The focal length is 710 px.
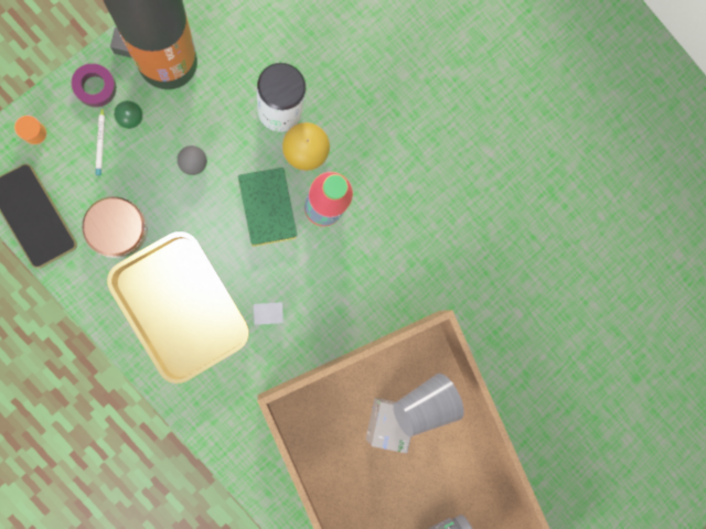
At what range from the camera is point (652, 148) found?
3.771 ft

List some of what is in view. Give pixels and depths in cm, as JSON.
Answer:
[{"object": "block", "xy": [268, 313], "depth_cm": 102.2}, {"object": "can", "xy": [280, 96], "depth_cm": 95.5}, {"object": "sponge", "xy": [267, 206], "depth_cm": 104.0}]

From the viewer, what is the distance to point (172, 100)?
1059mm

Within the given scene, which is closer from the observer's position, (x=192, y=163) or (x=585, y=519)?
(x=192, y=163)

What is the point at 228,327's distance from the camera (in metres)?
1.043

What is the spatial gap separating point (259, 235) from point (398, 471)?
406 mm

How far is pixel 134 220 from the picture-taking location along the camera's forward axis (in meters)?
1.005

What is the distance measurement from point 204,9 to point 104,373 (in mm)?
1059

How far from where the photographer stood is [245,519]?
1.818 metres

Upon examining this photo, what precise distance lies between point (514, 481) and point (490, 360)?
0.179m

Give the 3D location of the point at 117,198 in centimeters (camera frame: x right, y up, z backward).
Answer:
(-33.0, 9.2, -100.5)

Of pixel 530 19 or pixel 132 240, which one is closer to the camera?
pixel 132 240

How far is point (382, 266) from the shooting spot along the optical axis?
1.080 metres

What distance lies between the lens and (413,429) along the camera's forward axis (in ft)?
3.107

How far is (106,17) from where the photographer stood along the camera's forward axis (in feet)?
6.112

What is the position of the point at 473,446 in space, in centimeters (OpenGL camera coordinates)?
(18.3, -27.7, -107.6)

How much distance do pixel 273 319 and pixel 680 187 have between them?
2.266 feet
